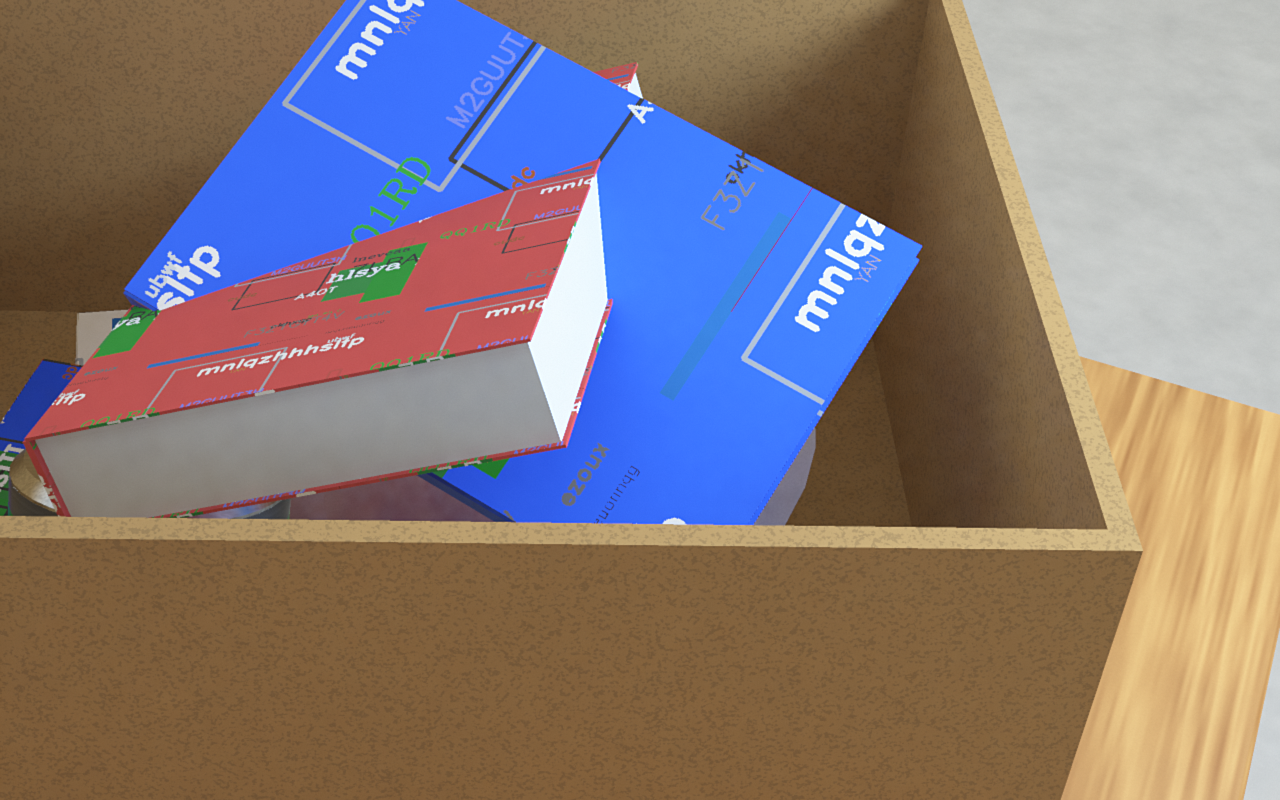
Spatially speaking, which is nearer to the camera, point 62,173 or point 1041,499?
point 1041,499

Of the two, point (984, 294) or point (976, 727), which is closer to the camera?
point (976, 727)

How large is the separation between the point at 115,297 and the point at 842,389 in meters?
0.298

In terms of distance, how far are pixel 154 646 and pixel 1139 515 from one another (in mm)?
404

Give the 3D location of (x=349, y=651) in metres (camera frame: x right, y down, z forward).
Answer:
(-0.076, 0.065, 0.508)

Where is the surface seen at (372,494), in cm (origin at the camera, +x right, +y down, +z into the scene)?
(-9.1, 3.2, 66.8)

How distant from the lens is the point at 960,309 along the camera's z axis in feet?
2.179

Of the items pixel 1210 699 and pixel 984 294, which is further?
pixel 1210 699

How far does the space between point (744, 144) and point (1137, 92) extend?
1.576 metres

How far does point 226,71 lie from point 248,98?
0.014 m

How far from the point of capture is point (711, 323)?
0.589 meters

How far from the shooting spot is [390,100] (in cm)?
62.1

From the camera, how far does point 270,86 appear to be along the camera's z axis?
2.405 feet

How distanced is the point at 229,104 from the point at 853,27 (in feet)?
0.775

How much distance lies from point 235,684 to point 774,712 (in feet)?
0.474

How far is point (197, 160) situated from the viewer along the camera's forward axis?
0.754 meters

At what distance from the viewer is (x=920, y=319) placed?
727mm

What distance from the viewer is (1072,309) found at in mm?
1914

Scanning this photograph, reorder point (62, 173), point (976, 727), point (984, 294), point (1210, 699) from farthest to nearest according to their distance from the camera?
point (62, 173)
point (1210, 699)
point (984, 294)
point (976, 727)

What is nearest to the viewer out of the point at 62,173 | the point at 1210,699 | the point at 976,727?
the point at 976,727

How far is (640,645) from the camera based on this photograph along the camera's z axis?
51.1 centimetres

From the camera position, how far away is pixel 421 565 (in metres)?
0.488

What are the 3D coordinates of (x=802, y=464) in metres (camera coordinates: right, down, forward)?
(0.053, 0.021, 0.639)
